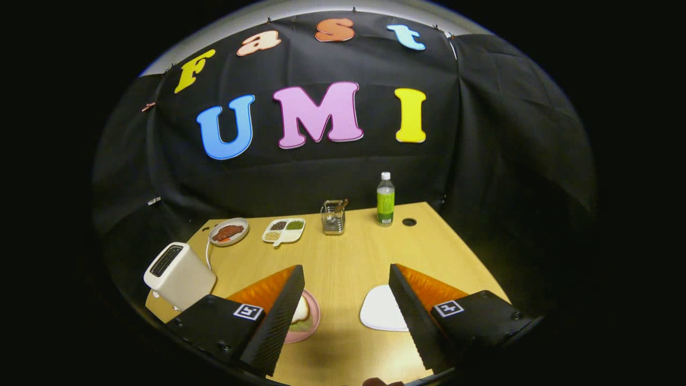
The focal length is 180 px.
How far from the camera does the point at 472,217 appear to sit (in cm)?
78.4

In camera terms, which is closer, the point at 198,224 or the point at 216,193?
the point at 216,193

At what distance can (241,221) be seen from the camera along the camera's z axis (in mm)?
703

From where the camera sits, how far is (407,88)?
1.951 feet

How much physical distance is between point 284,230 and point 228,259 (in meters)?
0.257

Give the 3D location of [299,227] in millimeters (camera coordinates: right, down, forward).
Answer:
(-186, 118, 644)

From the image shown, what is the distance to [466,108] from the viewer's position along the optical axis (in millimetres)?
619

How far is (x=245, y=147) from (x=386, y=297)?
0.813 m

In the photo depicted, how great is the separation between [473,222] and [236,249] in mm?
1137

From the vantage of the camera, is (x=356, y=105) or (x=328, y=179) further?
(x=328, y=179)

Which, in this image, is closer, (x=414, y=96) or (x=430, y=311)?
(x=430, y=311)

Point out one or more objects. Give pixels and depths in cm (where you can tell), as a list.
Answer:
- white toaster [179, 276]
- green-labelled bottle [385, 198]: 56.1 cm
- divided dish [284, 230]: 62.4 cm
- pale wooden table [348, 252]: 50.9 cm
- wire holder [333, 217]

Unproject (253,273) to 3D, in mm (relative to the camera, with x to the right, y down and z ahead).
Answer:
(-282, 253, 427)

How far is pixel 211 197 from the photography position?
743 mm

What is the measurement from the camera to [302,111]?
61.2cm

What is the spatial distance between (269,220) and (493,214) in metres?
1.106

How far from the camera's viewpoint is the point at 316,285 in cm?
39.1

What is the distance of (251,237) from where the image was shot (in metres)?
0.615
